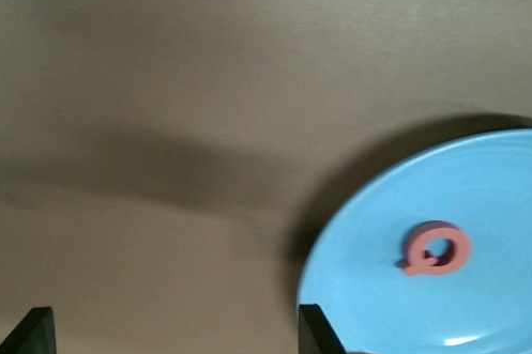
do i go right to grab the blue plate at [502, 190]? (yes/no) yes
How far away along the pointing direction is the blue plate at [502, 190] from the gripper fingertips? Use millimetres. 55 mm
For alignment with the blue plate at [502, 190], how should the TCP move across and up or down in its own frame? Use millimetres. right: 168 mm / up: 37 mm
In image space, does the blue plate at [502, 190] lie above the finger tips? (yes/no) yes
